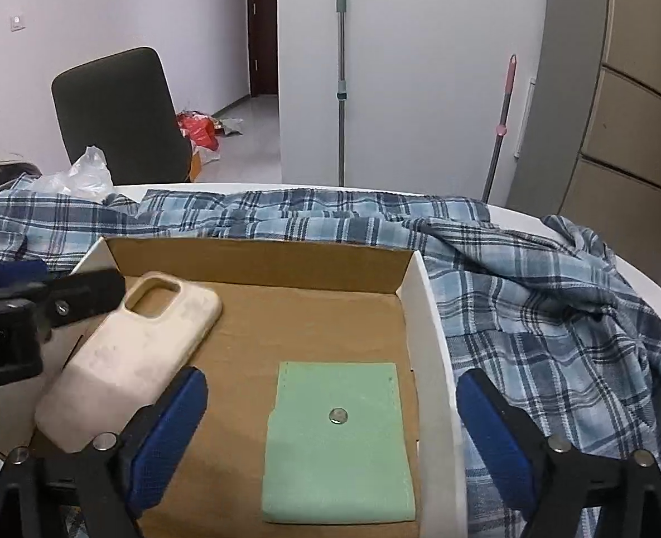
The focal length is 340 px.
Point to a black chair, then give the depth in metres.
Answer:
[117, 115], 0.774 metres

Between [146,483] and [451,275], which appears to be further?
[451,275]

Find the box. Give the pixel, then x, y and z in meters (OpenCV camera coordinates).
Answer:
(263, 253), at (-0.046, -0.011, 0.231)

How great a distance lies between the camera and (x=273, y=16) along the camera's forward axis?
304.0cm

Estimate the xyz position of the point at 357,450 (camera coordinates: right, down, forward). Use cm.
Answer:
(1.3, 8.9, 15.2)

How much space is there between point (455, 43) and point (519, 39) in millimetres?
245

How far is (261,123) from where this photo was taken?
2.932 m

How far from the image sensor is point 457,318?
22.7cm

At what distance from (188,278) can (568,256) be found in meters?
0.294

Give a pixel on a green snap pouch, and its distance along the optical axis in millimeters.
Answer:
(339, 442), 155 millimeters

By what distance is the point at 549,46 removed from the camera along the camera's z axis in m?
0.785

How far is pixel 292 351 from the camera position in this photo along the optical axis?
20.5 cm

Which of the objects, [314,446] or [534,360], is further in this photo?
[534,360]

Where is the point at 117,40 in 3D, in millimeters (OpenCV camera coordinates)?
(-1363, -1482, 1521)

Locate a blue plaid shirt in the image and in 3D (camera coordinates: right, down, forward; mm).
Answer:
[542, 295], at (166, 20, 231)

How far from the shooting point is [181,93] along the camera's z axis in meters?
2.413

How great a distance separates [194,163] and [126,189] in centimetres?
191.1

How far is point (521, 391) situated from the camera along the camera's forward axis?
0.610ft

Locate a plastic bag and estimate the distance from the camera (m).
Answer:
(80,174), 0.327 m

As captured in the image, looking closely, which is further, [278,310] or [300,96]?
[300,96]

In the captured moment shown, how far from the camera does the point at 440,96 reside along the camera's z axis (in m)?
1.084

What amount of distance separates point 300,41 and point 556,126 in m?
0.915
